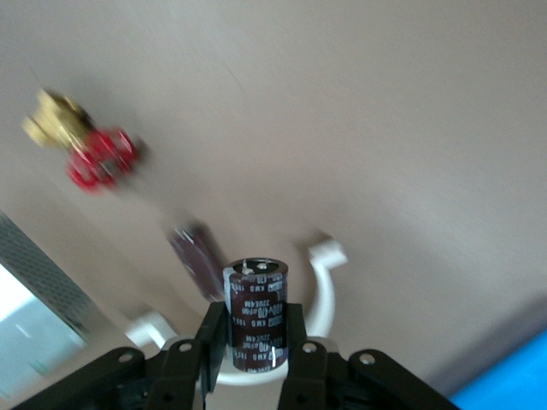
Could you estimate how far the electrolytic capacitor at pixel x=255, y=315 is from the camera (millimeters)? 143
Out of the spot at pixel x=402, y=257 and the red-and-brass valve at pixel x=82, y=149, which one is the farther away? spot at pixel x=402, y=257
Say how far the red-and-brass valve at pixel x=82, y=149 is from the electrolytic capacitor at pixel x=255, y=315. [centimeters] 16.7
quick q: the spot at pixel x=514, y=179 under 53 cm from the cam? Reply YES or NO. YES
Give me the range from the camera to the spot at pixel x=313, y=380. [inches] 3.7
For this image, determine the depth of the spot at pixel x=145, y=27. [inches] 9.6
